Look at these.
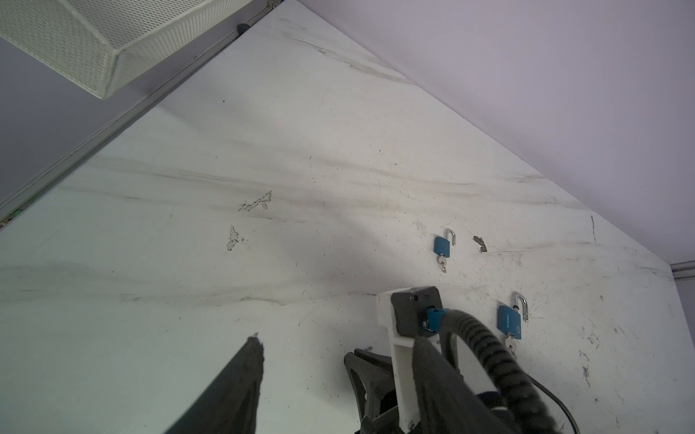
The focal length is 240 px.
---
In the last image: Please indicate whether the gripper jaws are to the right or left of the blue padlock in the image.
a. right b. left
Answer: b. left
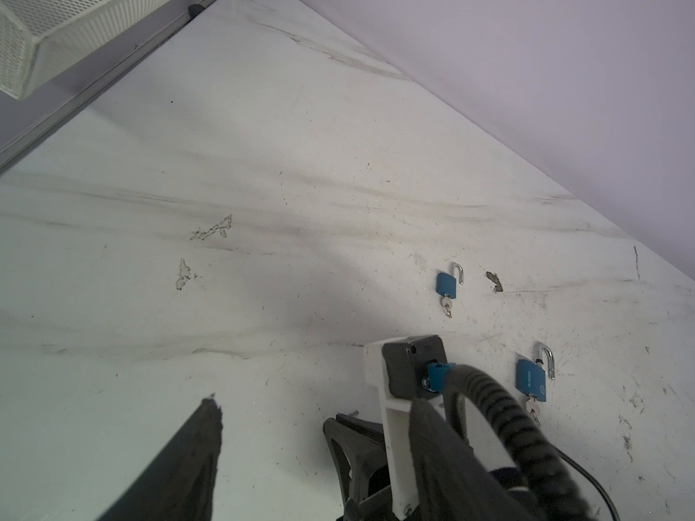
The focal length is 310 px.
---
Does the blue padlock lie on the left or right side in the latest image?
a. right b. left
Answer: a. right
